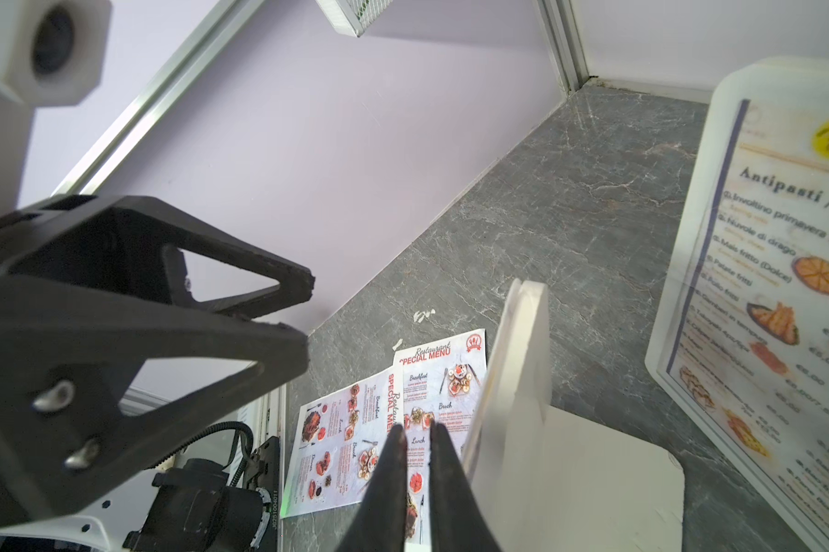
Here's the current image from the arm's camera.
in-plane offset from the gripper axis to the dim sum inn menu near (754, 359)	17.0 centimetres to the right / 2.0 centimetres down
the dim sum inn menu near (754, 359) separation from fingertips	18.1 centimetres
